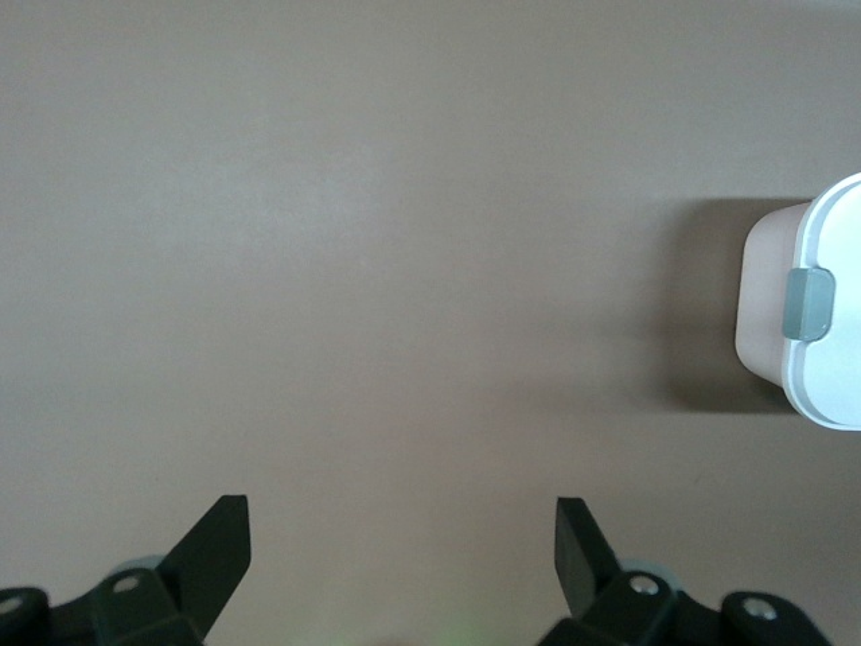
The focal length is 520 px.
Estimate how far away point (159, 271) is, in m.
0.622
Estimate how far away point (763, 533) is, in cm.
66.4
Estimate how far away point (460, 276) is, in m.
0.620
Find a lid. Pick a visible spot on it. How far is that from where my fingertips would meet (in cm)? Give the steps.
Where the fingertips would meet: at (402, 526), depth ≈ 16.4 cm
Lid: at (824, 285), depth ≈ 46.2 cm
Ahead = object depth - fingertip depth = 46.2 - 16.4 = 29.8 cm
Right of the fingertips ≈ 35.8 cm
Down from the fingertips ≈ -10.1 cm
Total distance = √(ahead² + right² + down²) = √(29.8² + 35.8² + (-10.1)²) = 47.7 cm
